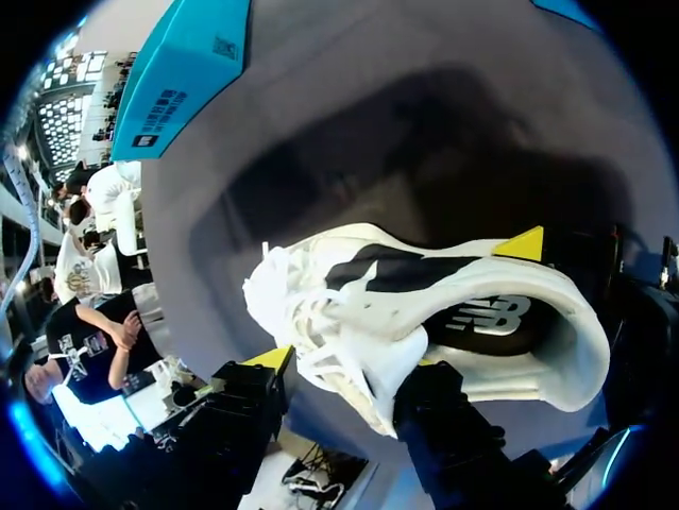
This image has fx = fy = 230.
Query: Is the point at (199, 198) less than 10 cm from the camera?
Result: no
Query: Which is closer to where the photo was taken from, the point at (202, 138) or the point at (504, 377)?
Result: the point at (504, 377)
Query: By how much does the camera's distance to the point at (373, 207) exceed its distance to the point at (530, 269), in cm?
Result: about 9.7 cm
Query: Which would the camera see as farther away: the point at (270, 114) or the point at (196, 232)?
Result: the point at (196, 232)
